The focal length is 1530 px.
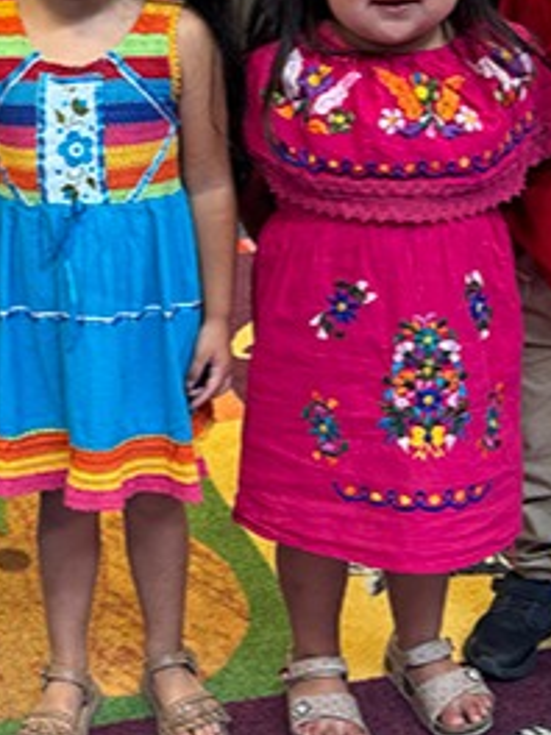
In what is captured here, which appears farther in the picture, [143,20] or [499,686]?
[499,686]

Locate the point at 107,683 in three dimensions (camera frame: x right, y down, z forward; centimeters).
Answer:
(-17, 32, 157)

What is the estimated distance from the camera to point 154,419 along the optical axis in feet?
4.36

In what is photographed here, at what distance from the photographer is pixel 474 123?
1251mm

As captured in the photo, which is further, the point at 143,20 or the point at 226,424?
the point at 226,424

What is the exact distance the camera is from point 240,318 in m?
2.35

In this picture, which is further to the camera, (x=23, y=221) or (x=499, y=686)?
(x=499, y=686)

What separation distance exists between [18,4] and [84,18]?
0.06 m

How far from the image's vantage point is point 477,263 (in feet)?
4.24

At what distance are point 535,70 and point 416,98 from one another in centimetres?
13

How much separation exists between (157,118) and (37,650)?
63 cm

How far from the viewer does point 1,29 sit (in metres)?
1.26

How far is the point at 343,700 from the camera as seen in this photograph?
4.86 feet

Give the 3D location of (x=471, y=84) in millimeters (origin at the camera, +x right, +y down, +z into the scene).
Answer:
(162, -234, 1258)

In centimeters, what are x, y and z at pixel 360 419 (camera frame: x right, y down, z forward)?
(7, 4, 131)

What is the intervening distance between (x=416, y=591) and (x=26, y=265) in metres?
0.50

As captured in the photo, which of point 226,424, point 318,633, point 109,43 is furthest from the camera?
point 226,424

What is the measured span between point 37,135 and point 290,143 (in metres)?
0.21

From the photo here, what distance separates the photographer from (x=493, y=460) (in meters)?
1.35

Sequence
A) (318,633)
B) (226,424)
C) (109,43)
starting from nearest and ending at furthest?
(109,43)
(318,633)
(226,424)

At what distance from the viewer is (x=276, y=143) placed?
127 centimetres

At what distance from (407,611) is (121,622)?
0.34 m

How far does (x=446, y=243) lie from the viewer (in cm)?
127
